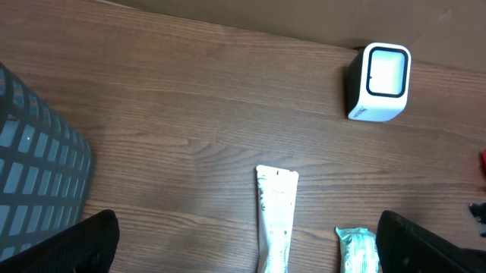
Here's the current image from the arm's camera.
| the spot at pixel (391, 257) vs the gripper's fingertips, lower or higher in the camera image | lower |
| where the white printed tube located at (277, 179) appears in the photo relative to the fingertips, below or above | above |
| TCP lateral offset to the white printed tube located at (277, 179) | right 56 millimeters |
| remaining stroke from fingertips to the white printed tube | 275 millimeters |
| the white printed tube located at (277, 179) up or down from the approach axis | down |
